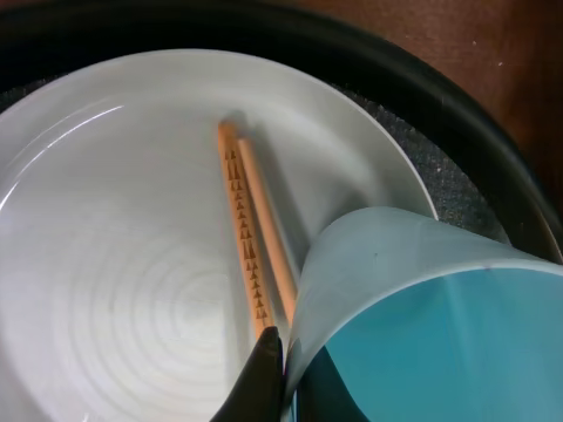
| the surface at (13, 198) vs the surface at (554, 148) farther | the surface at (554, 148) |
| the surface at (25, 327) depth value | 13.8 cm |
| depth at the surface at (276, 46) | 13.7 cm |
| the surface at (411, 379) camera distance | 12.5 cm |
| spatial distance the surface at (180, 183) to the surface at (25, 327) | 7.5 cm |
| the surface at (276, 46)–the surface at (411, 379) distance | 12.5 cm |
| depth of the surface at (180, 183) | 14.6 cm |
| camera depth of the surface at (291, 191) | 15.4 cm |
